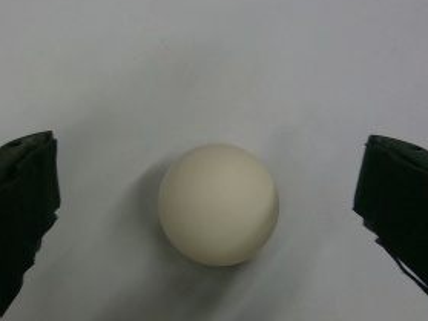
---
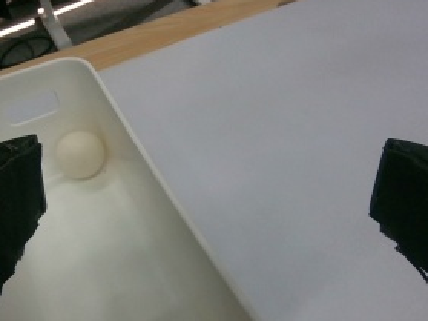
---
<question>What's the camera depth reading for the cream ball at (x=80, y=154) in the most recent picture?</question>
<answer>0.266 m</answer>
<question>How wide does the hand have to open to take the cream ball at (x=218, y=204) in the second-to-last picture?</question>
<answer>0.037 m</answer>
